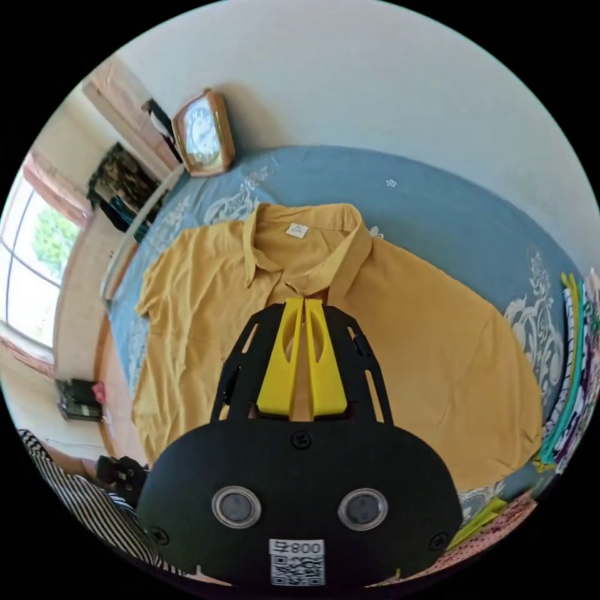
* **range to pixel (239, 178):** 528 millimeters.
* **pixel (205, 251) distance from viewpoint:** 427 millimeters.
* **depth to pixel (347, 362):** 76 millimeters.
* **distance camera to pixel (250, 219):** 361 millimeters.
